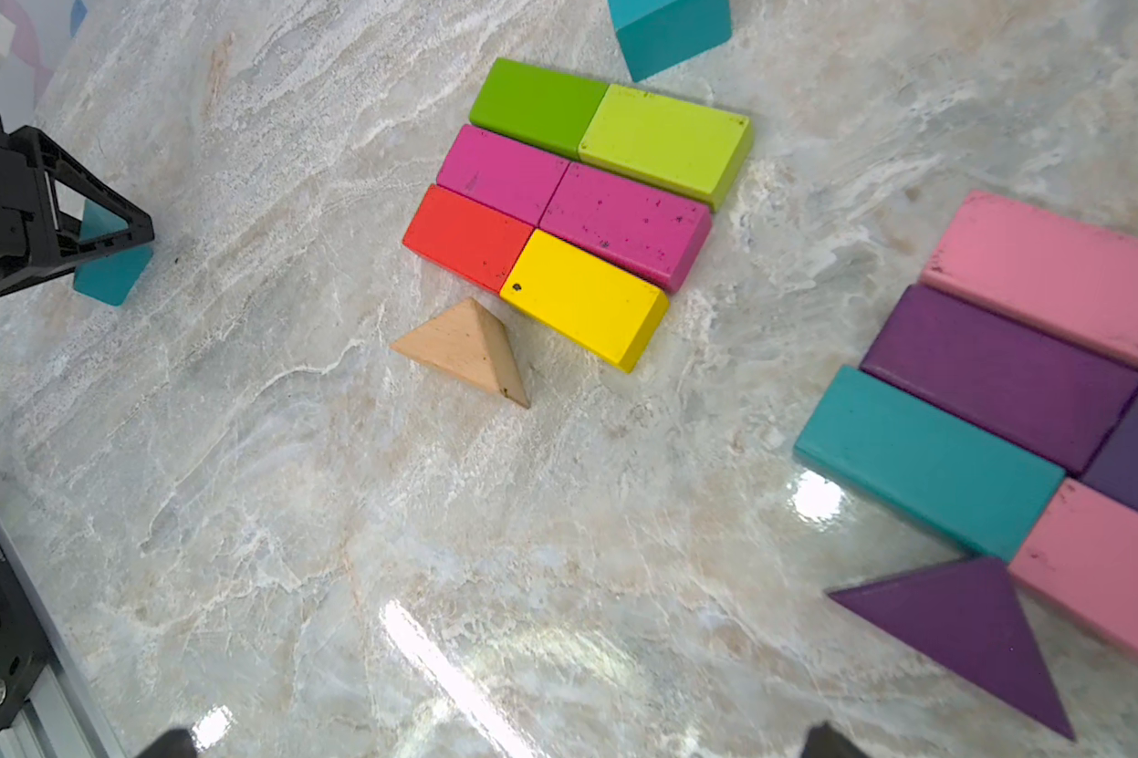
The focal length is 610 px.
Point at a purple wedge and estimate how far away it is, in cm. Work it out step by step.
Pixel: (970, 630)
Opposite edges: (948, 669), (1007, 570)
Apparent size = sqrt((1007 - 948)^2 + (669 - 570)^2) = 115 px
Real size ≈ 2.8 cm
Depth = focal length * real size / apparent size = 610 * 2.8 / 115 = 14.9 cm
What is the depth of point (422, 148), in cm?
30.7
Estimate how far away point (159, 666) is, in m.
0.313
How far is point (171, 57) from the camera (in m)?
0.422
